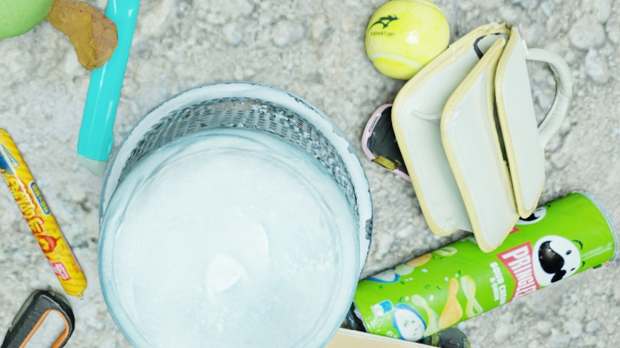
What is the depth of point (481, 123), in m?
0.530
